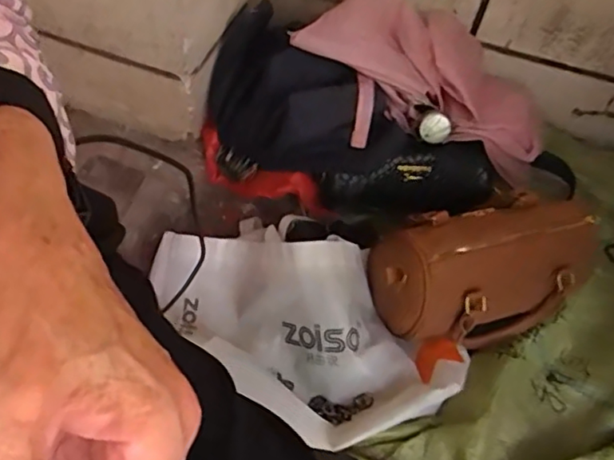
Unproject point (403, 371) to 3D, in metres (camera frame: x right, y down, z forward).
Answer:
(0.107, 0.157, 0.659)

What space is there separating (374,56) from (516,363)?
396 mm

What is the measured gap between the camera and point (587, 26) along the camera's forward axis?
2.549ft

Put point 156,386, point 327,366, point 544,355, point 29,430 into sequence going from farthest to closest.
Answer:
point 544,355 > point 327,366 > point 156,386 > point 29,430

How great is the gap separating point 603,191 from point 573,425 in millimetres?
354

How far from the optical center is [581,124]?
2.908 feet

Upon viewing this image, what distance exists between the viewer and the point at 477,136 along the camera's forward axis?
2.429ft

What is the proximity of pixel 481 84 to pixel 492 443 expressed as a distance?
0.476m

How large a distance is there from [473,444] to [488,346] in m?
0.123

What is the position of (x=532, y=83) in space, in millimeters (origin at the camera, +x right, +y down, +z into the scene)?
(323, -210, 854)

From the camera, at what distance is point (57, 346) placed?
6.52 inches

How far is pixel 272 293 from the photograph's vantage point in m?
0.691

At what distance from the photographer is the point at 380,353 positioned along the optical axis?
653 mm

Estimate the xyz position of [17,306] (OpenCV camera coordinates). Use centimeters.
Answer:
(-8.0, 2.1, 16.4)

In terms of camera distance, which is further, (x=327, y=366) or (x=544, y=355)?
(x=544, y=355)

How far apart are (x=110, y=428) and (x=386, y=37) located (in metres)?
0.660

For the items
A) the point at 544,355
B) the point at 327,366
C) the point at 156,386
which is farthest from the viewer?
the point at 544,355

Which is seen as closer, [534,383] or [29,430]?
[29,430]

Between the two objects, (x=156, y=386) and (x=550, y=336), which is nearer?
(x=156, y=386)

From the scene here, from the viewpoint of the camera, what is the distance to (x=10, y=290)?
16.6 centimetres

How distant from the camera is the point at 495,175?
77.5 centimetres

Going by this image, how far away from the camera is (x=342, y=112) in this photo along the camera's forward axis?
699mm

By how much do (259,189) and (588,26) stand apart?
478 mm
